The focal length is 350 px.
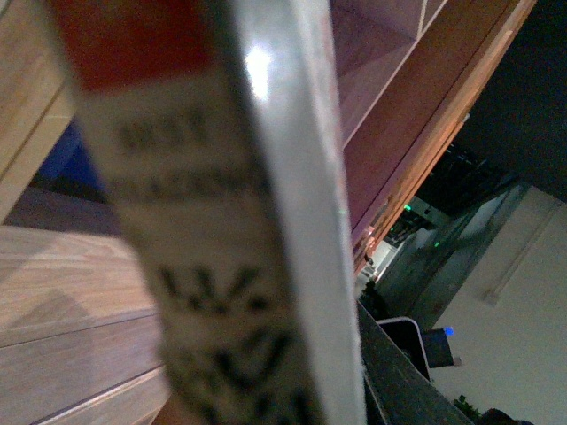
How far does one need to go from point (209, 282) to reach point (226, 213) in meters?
0.011

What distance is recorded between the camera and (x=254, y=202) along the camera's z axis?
4.7cm

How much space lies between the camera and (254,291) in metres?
0.050

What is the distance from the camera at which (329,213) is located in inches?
2.04

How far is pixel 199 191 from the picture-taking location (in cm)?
4.8

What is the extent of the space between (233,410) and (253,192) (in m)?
0.035

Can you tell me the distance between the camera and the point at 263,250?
4.8 centimetres

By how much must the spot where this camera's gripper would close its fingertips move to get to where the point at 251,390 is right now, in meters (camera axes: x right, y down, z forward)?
(-0.014, 0.005, -0.048)

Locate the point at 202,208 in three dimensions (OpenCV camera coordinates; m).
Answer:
(-0.011, -0.001, 0.048)

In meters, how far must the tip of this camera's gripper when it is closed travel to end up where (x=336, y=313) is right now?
0.048

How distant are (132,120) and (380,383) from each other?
0.060 m

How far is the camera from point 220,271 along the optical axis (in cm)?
5.0

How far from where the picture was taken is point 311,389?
0.177ft

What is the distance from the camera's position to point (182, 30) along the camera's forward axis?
0.141ft

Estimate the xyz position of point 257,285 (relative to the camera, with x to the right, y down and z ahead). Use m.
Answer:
(-0.004, 0.009, 0.049)

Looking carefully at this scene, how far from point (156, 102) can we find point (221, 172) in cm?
1.2

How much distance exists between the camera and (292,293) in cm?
5.0

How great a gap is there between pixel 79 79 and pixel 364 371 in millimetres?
67

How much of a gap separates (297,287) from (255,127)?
0.074ft

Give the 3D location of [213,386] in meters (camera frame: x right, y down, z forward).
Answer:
(-0.011, 0.026, 0.055)
